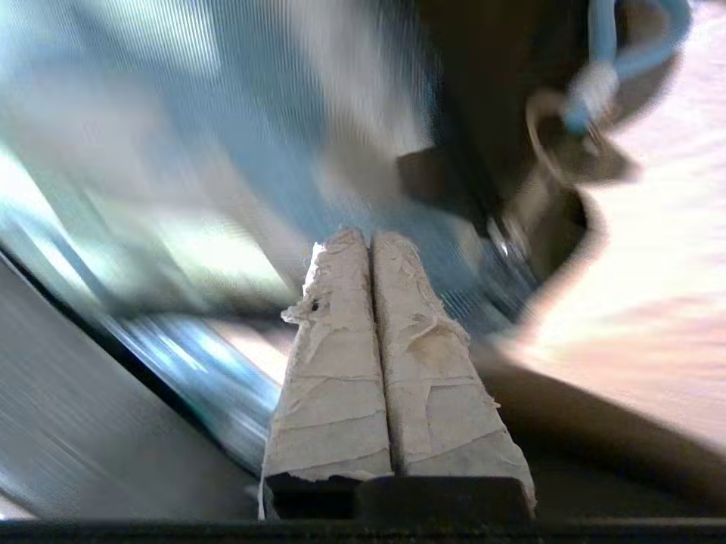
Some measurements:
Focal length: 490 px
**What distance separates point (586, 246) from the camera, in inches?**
13.2 in.

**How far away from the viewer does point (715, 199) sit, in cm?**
28.5 cm.

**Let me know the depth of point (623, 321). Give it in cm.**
37.2 cm.

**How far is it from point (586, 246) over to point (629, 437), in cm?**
23.3 cm.

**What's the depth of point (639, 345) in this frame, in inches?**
15.0 in.

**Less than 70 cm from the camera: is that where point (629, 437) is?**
Yes.

